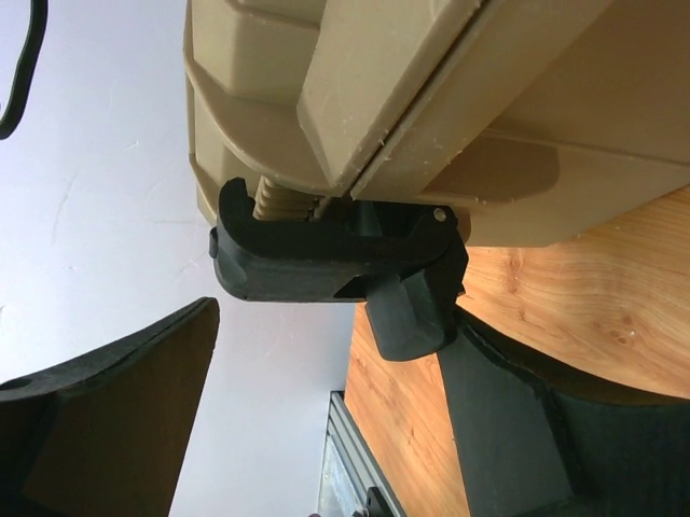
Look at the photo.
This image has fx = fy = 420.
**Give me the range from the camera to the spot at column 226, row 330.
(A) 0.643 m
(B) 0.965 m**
A

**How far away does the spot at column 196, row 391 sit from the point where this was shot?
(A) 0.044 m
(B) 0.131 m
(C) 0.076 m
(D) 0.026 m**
B

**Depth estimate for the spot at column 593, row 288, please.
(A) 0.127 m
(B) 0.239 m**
B

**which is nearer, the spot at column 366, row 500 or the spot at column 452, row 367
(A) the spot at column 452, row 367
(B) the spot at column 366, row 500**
A

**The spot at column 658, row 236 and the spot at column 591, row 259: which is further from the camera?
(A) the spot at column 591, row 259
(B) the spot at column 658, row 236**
A

